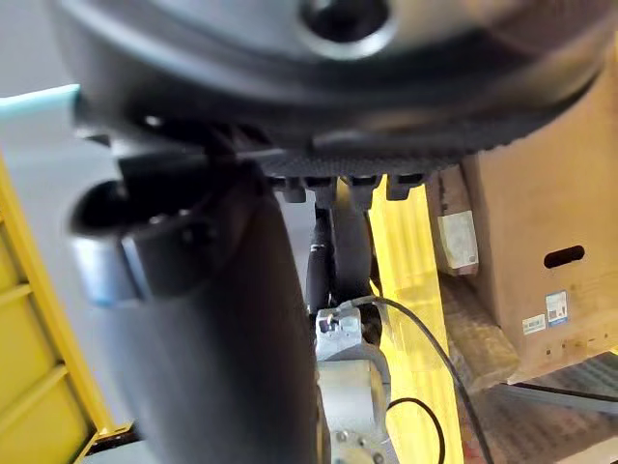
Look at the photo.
Question: distance camera point (446, 249)
A: 5.1 inches
B: 18.3 inches
C: 9.6 inches
D: 2.7 inches
Answer: B

Question: is point (506, 227) further away than 11 inches from cam
A: No
B: Yes
Answer: B

Question: Find the depth of point (521, 286).
A: 44.7 inches
B: 12.4 inches
C: 29.1 inches
D: 19.0 inches
Answer: D

Question: Looking at this photo, what's the depth of point (512, 425)?
A: 22.8 inches
B: 3.6 inches
C: 6.6 inches
D: 12.3 inches
Answer: A

Question: What's the camera's distance to point (338, 208)?
A: 6.1 inches
B: 15.3 inches
C: 9.7 inches
Answer: C

Question: Compute the depth of point (592, 371) in camera coordinates.
A: 12.0 inches
B: 24.0 inches
C: 3.0 inches
D: 6.0 inches
Answer: B

Question: How much distance separates the camera from point (552, 236)?
A: 27.9 inches
B: 8.2 inches
C: 12.3 inches
D: 18.5 inches
Answer: D

